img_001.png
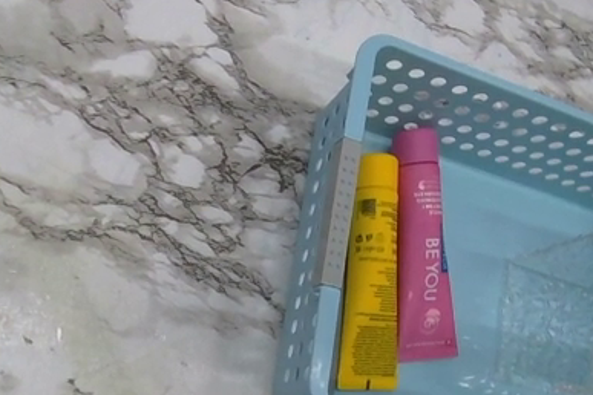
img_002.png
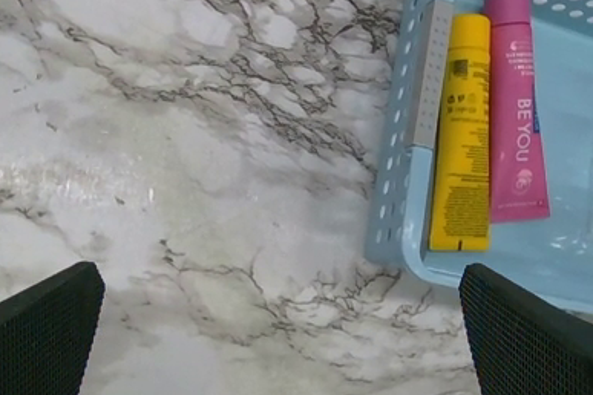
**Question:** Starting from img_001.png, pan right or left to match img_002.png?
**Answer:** left

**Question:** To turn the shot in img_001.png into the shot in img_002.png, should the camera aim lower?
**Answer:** yes

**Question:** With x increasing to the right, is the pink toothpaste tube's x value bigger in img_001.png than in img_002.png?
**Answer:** no

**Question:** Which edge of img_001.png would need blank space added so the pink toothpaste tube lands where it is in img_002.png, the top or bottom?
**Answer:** bottom

